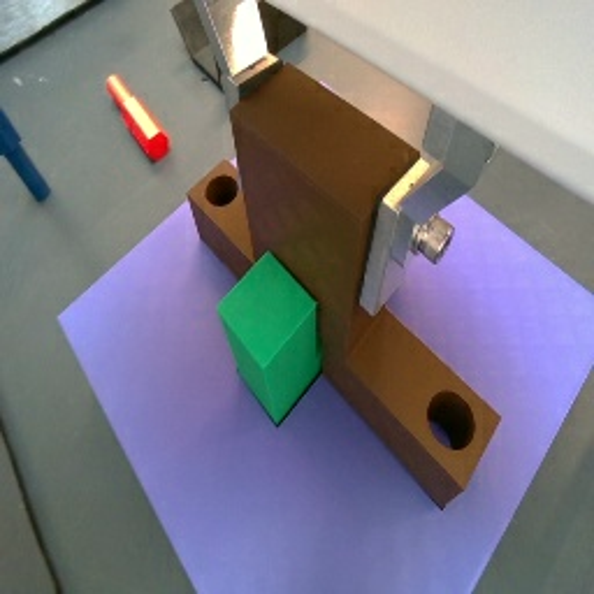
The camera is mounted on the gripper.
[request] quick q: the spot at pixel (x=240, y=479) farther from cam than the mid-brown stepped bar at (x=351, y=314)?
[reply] Yes
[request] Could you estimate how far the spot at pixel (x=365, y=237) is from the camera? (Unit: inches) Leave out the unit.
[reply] 4.7
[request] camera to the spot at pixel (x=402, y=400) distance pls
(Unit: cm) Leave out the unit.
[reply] 16.8
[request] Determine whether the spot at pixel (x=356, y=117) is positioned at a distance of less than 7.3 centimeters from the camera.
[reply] No
